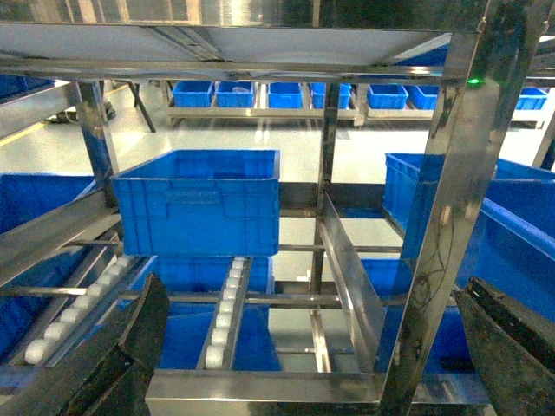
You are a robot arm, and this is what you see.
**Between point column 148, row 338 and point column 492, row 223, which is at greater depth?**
Point column 492, row 223

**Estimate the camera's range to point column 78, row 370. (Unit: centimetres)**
6.9 centimeters

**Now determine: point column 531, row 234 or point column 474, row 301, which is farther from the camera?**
Point column 531, row 234

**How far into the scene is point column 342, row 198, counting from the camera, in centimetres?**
109.9 centimeters

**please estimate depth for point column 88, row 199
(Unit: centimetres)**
97.3 centimeters

